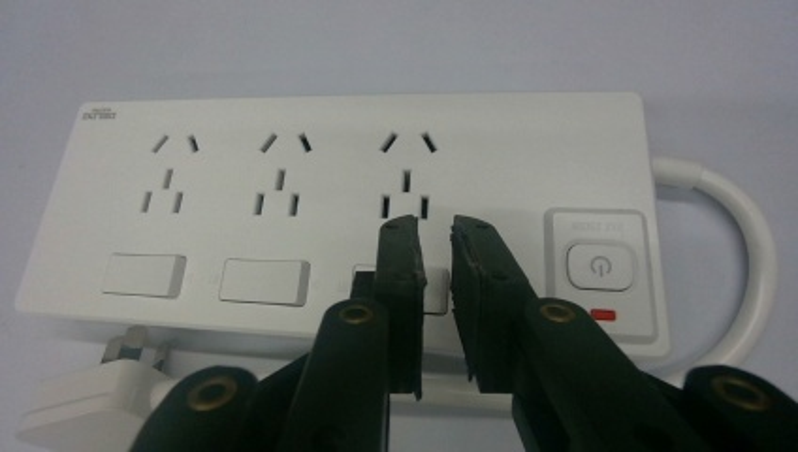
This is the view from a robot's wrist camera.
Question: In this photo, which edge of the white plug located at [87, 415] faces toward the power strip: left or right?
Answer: Right.

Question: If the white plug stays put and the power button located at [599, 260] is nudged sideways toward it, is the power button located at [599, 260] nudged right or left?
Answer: Left.

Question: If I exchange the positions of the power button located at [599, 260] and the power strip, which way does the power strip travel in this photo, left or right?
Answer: Right.

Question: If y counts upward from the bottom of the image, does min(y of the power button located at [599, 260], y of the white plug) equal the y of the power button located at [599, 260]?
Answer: No.

